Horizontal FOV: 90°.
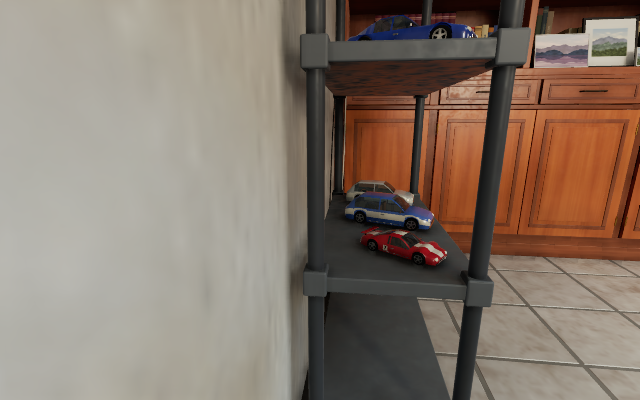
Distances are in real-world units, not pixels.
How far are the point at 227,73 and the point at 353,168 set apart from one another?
4.844ft

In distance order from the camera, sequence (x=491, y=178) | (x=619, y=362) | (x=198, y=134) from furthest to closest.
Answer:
(x=619, y=362) > (x=491, y=178) > (x=198, y=134)

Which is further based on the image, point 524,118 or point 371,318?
point 524,118

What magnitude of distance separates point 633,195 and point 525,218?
1.704 feet

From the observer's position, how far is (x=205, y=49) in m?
0.273

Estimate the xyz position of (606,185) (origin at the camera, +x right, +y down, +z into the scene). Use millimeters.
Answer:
(1473, -75, 1646)

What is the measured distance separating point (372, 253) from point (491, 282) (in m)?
0.249

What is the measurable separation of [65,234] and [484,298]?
0.638 meters

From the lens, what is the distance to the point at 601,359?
1015 mm

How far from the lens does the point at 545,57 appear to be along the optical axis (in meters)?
1.589

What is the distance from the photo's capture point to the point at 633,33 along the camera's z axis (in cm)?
157.1

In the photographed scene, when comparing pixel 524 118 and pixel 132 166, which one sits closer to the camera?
pixel 132 166

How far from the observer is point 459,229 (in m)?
1.788

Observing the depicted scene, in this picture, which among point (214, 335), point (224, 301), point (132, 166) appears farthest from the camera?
point (224, 301)

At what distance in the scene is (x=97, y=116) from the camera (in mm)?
162

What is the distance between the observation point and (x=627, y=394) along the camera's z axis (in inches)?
34.86

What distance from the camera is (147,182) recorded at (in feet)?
0.665

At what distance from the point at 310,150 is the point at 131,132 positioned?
40.3cm

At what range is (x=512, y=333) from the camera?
1.139 meters

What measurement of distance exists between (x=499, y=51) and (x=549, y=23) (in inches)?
63.69

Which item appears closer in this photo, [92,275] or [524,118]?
[92,275]

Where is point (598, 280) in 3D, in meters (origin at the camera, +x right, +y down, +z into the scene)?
(1.322, 0.382, 1.520)

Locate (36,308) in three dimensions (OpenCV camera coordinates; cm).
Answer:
(-11.9, 4.5, 13.4)
